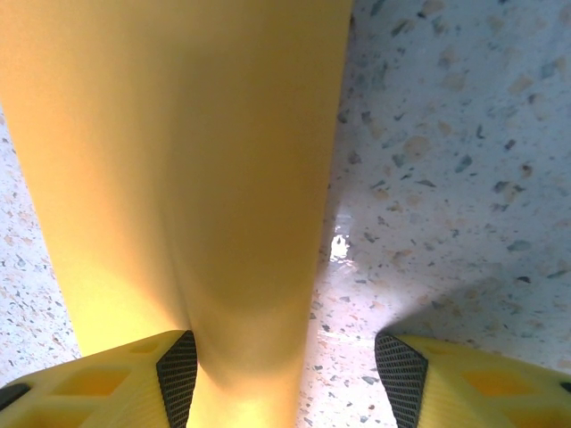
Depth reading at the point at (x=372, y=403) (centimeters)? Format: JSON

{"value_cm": 10}

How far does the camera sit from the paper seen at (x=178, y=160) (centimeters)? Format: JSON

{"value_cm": 8}

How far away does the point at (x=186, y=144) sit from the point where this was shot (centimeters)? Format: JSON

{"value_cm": 8}

